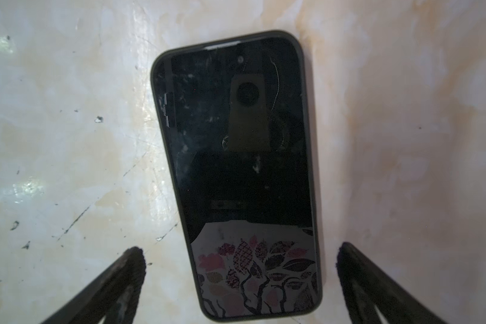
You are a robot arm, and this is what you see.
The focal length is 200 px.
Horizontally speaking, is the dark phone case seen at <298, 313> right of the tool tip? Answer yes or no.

yes

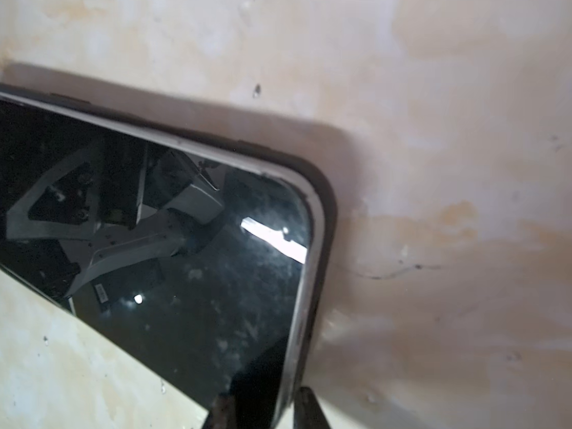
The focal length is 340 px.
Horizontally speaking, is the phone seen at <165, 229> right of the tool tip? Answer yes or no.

no

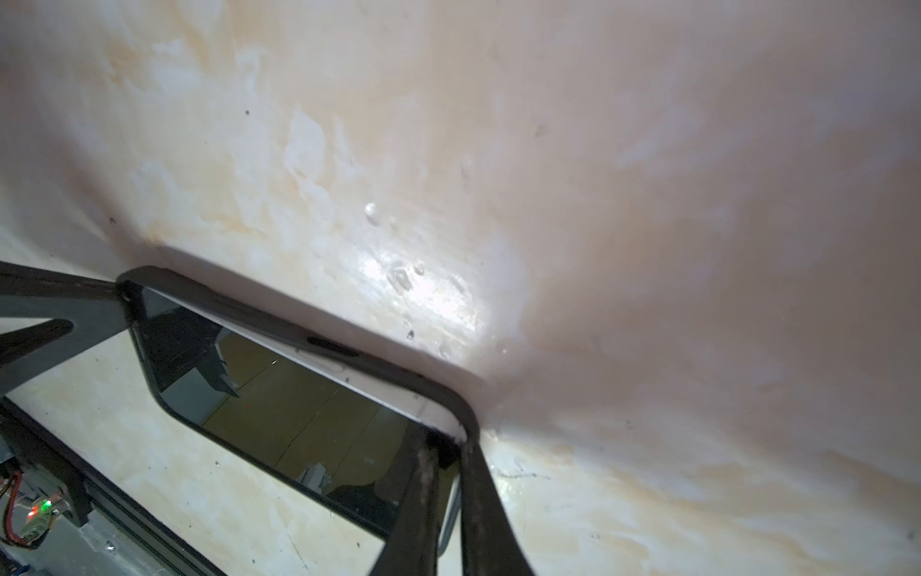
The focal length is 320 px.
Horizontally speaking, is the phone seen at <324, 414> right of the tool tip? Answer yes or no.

no

